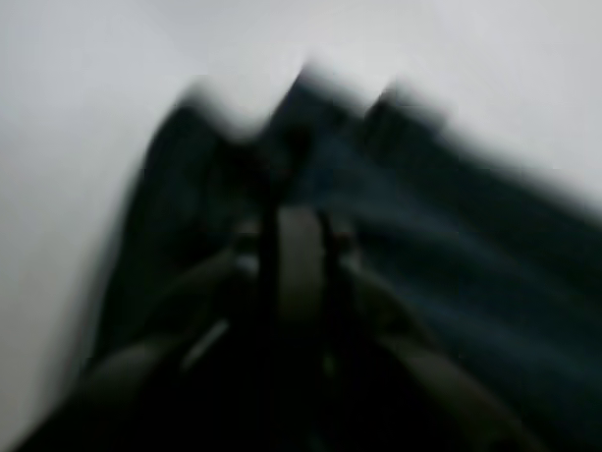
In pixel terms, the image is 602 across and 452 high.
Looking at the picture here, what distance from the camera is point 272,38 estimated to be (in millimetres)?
195

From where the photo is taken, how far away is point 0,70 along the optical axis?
0.538 ft

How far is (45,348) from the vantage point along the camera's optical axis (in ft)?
0.443

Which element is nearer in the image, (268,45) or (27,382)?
(27,382)

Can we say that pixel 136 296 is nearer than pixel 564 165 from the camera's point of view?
Yes

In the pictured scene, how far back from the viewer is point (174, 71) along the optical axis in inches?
7.07

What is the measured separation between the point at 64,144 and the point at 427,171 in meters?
0.116

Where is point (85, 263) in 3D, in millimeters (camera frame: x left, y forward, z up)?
(60, 147, -11)

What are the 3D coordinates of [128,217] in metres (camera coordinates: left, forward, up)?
(0.050, 0.153, 0.002)

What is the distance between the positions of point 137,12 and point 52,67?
0.036 m

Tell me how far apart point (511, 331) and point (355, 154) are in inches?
3.01

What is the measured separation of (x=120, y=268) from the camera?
14.7 centimetres

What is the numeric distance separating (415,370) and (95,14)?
161 millimetres

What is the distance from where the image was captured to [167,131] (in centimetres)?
16.9

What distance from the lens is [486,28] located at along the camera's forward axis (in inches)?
8.84

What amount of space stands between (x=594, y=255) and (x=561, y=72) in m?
0.082

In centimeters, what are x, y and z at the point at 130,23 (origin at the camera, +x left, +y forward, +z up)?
(5.7, 18.3, 6.7)

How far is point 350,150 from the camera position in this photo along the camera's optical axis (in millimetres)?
179

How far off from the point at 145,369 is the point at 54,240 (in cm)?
8.9

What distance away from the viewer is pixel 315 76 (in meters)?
0.193
